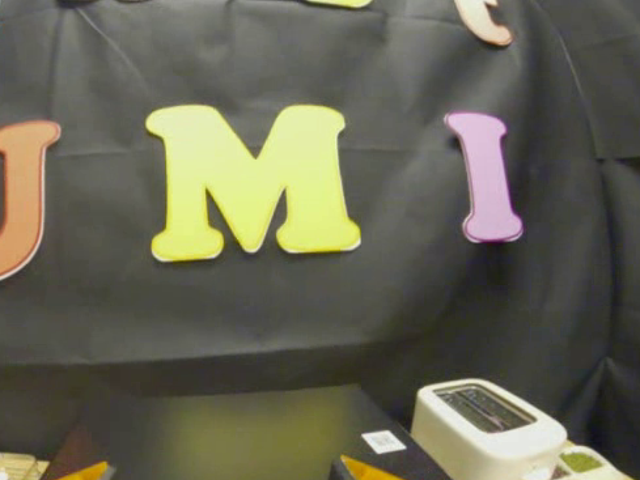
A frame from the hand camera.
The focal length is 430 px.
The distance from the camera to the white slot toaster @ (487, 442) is 36.9cm.
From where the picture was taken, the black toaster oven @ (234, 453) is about 30.4cm away.
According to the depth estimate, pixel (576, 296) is 88.6cm from the camera.
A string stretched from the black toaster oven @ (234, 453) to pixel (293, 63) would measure 76.2cm.
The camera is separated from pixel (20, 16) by 59.5cm.
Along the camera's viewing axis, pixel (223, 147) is 69.5cm out.
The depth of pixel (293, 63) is 77.5cm.
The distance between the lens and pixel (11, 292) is 52.8cm.
